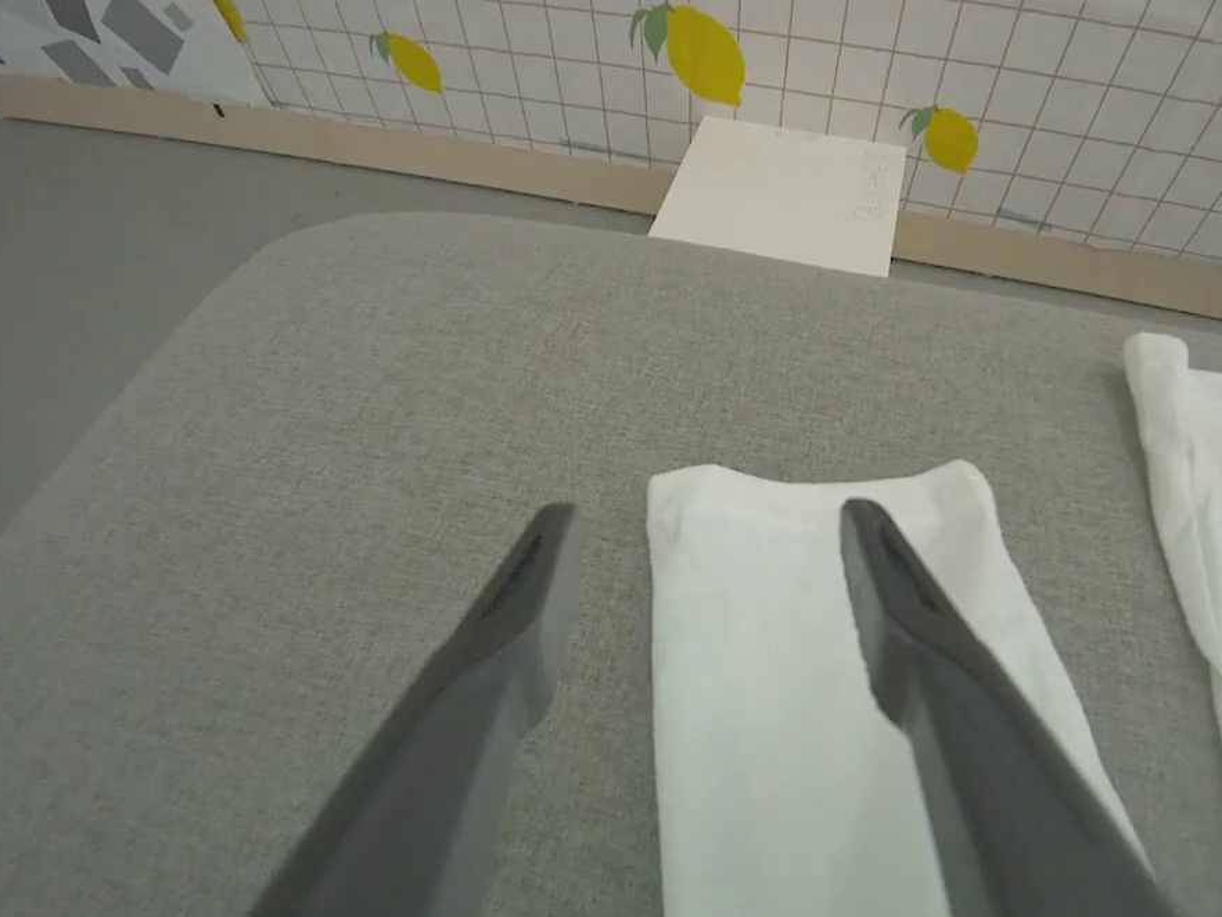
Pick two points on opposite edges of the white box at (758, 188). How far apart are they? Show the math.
Actual size: about 22.1 cm
Edge pixels: (675, 174), (898, 212)
Size in the image = sqrt((898 - 675)^2 + (212 - 174)^2) = 226 px
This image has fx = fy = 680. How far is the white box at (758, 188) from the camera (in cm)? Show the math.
Depth = focal length * actual size / size in the image = 680 * 22.1 / 226 = 66.5 cm
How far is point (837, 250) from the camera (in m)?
0.618
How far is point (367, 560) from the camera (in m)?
0.210
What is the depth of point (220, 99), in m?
0.880
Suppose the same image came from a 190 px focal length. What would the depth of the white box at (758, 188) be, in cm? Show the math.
Depth = focal length * actual size / size in the image = 190 * 22.1 / 226 = 18.6 cm
